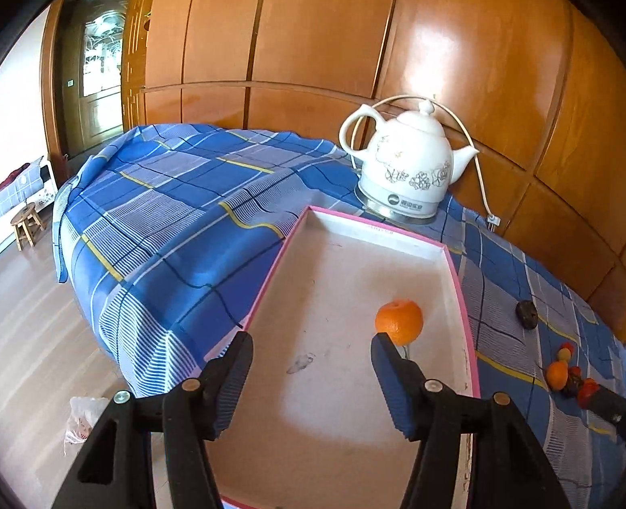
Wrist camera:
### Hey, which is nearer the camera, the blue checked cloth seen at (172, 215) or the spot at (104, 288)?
the spot at (104, 288)

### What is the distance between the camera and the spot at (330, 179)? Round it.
0.43 m

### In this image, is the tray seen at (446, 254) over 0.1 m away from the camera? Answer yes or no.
yes

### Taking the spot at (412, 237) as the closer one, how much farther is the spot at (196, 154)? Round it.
0.20 m

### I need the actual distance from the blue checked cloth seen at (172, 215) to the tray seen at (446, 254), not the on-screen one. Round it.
0.37 m

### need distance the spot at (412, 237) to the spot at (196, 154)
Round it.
0.49 m

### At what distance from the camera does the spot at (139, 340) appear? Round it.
0.16 m

